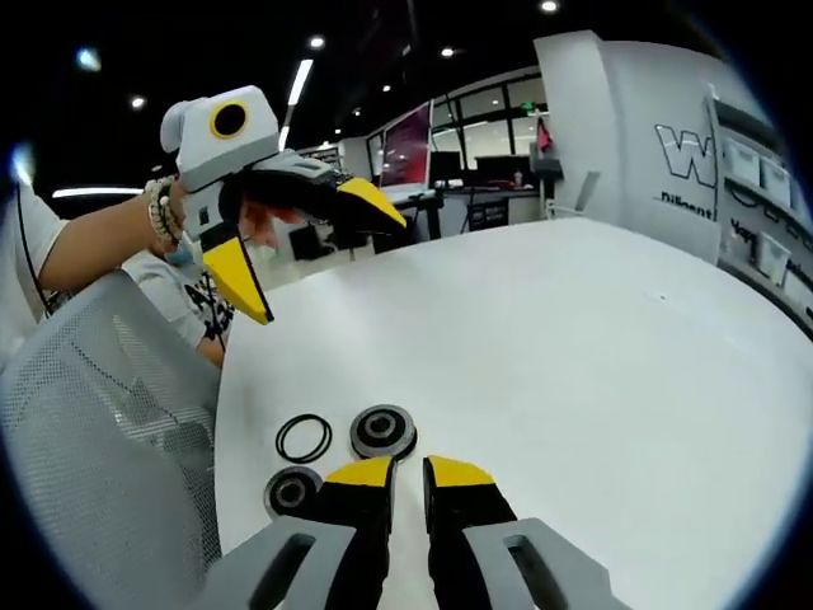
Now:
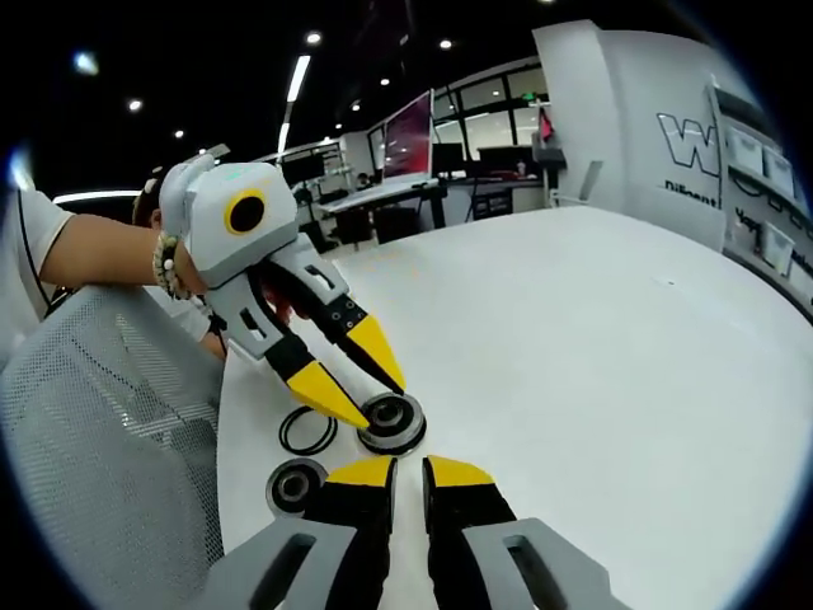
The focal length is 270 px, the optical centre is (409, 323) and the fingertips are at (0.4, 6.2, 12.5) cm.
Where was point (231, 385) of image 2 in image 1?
[228, 392]
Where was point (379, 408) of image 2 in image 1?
[372, 420]
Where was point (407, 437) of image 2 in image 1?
[399, 448]
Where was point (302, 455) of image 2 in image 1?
[299, 463]
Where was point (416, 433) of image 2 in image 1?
[407, 444]
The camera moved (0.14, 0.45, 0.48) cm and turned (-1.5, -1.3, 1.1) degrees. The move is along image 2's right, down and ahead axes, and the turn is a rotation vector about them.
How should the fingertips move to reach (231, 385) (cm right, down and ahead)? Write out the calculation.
In image 1: (228, 392)
Lens distortion: too large to triangulate
Depth ≈ 22.5 cm
Right of the camera ≈ -18.0 cm
Down from the camera ≈ 6.3 cm
Offset = (right, down, depth) - fingertips = (-18.0, 6.3, 22.5) - (0.4, 6.2, 12.5) = (-18.4, 0.1, 10.0) cm
Would the fingertips close on that exact spot? no
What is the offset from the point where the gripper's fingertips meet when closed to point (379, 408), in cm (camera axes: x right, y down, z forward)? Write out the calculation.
In image 1: (372, 420)
Lens distortion: small
Without the rotation = (372, 420) rotated by (1.5, 1.3, -1.1) degrees = (380, 412)
Parallax in y = 412 - 408 = 4 px, too small to triangulate
Depth ≈ 16.0 cm
Right of the camera ≈ -1.9 cm
Down from the camera ≈ 5.2 cm
Offset = (right, down, depth) - fingertips = (-1.9, 5.2, 16.0) - (0.4, 6.2, 12.5) = (-2.3, -1.0, 3.5) cm
Would the fingertips close on that exact spot? no
